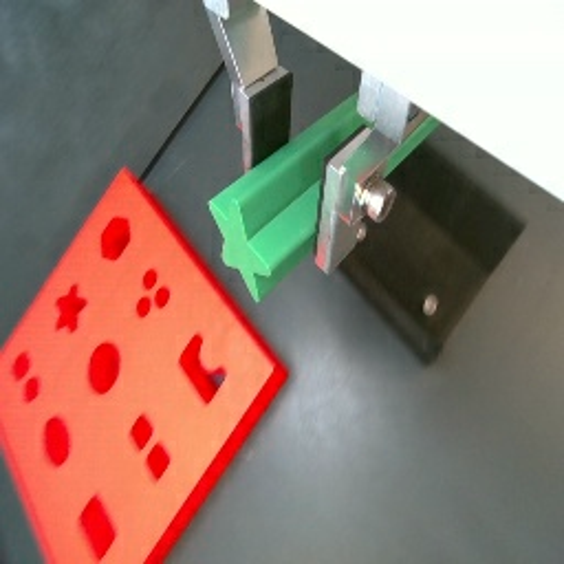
Seen from the camera, the spot at (175, 463) lies at a depth of 0.280 meters.
From where the picture was taken, the spot at (203, 137) is about 0.395 meters away.
Relative to the camera, the spot at (250, 503) sits at a depth of 0.306 meters.
The distance between the lens and the spot at (168, 479) is 0.280 meters.
Going straight from the spot at (428, 316) to the spot at (168, 479) covers 0.236 meters.
Along the camera's viewing axis, the spot at (371, 415) is 0.291 meters out.
The Euclidean distance from the spot at (203, 137) to the spot at (91, 483) measures 0.286 meters.
